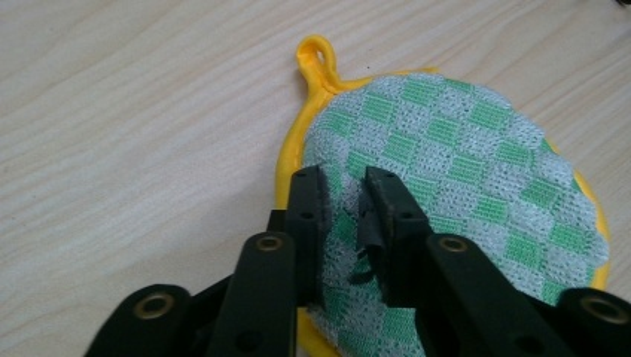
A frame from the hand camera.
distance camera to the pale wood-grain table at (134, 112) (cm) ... 13.5
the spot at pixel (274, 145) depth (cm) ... 13.6
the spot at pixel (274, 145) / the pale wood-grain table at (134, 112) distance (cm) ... 6.0
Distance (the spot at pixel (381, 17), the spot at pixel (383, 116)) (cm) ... 8.7
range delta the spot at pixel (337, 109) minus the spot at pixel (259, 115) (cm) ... -3.4
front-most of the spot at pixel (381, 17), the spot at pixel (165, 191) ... spot at pixel (165, 191)
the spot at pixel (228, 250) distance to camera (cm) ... 12.3
